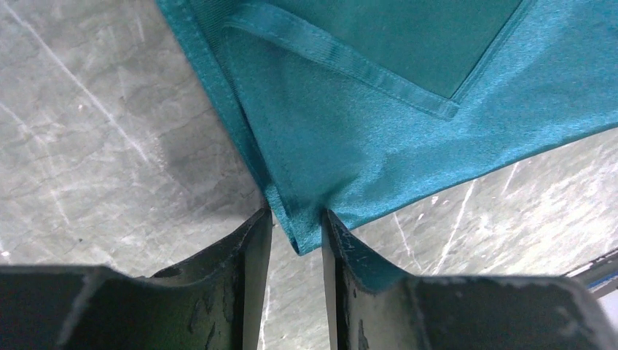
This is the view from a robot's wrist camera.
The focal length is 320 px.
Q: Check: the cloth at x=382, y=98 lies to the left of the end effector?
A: no
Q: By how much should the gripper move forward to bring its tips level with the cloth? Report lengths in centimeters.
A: approximately 2.7 cm
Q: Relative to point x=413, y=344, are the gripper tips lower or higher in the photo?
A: higher
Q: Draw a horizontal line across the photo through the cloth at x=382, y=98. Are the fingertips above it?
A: no
